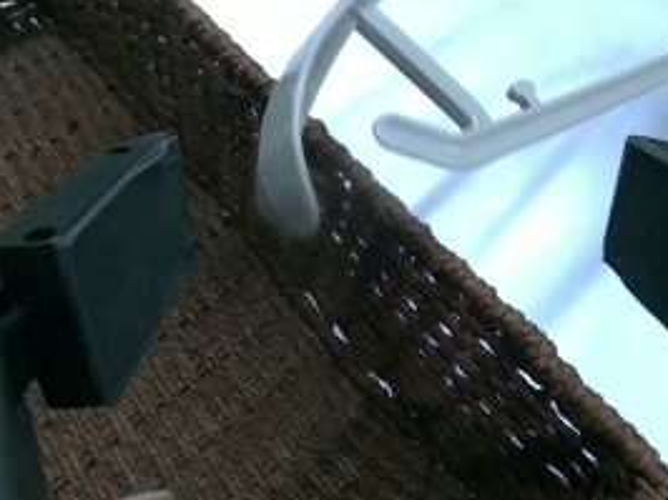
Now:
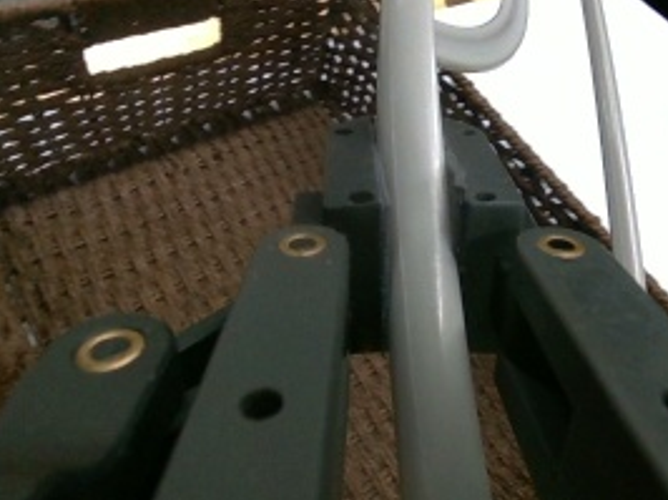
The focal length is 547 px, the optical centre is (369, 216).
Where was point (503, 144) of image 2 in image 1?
[196, 36]
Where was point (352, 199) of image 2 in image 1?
on the gripper
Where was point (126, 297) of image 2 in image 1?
out of view
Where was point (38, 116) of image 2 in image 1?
out of view
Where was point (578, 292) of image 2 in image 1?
on the gripper
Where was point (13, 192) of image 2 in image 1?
out of view
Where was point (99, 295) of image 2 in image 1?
out of view
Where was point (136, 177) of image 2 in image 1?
out of view
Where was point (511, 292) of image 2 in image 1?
on the gripper
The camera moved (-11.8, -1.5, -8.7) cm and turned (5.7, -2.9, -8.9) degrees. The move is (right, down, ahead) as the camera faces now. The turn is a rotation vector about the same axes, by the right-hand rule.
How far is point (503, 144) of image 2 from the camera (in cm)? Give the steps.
In image 1: (196, 36)
Lens distortion: small
Without the rotation = (196, 36) rotated by (-5.7, 2.9, 8.9) degrees = (255, 75)
Parallax in x = 255 - 503 = -248 px
Pixels from centre = 255 - 369 = -114 px
Depth = (focal length · move right - pixels from centre · move ahead) / parallax = (547 · (-11.8) - (-114) · (-8.7)) / (-248) = (-6454.6 - 991.8) / (-248) = -7446.4 / (-248) = 30.0 cm
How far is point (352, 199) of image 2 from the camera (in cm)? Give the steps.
In image 1: it moves with the camera, so can't triangulate
Depth by eye ≈ 9.1 cm
